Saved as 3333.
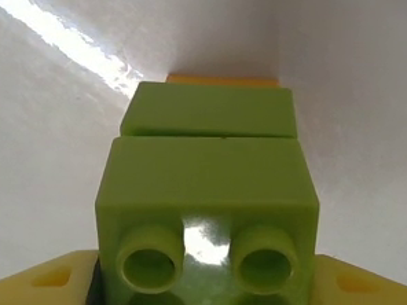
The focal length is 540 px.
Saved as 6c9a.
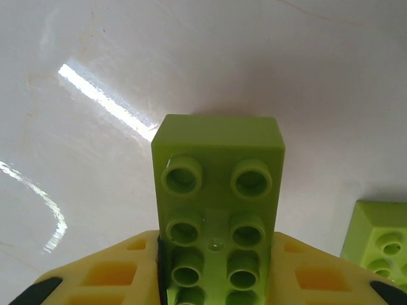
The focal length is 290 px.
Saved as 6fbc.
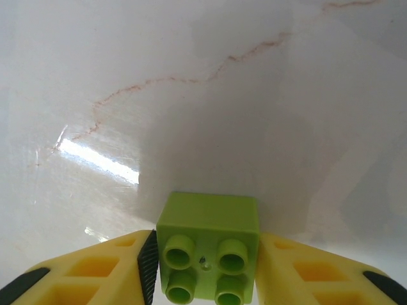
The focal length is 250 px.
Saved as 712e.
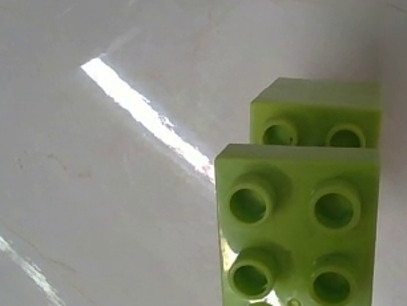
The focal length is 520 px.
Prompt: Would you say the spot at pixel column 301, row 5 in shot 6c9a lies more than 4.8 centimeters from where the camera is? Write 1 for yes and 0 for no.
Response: 1

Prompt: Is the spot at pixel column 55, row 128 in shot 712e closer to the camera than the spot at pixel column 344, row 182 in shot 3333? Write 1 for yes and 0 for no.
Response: 0

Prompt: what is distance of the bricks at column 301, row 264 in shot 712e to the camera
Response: 10.1 centimeters.

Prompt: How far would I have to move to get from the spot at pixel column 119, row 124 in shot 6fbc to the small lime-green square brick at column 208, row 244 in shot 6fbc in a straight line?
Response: 5.0 centimeters.

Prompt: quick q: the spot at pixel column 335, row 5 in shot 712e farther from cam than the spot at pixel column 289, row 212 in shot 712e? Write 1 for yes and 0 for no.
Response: 1

